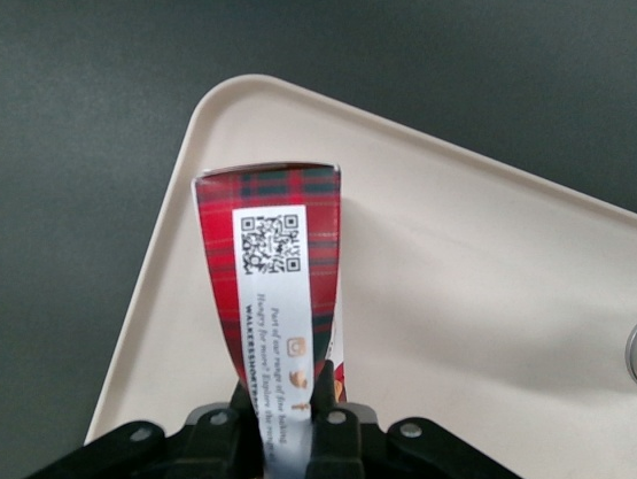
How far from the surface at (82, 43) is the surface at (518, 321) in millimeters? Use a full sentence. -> The estimated distance from the surface at (82, 43) to the surface at (518, 321) is 281 millimeters.
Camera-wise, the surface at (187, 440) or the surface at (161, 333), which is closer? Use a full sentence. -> Comparing the surface at (187, 440) with the surface at (161, 333), the nearer to the camera is the surface at (187, 440).
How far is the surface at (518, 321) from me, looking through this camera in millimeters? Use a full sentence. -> From the viewpoint of this photo, the surface at (518, 321) is 258 millimeters away.
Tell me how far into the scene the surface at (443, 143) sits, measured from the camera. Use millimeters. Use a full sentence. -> The estimated depth of the surface at (443, 143) from the camera is 241 millimeters.
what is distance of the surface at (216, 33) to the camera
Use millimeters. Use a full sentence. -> The camera sees the surface at (216, 33) at a depth of 231 millimeters.
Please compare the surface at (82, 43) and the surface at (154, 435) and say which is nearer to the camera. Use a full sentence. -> In the depth comparison of the surface at (82, 43) and the surface at (154, 435), the closer one is the surface at (154, 435).
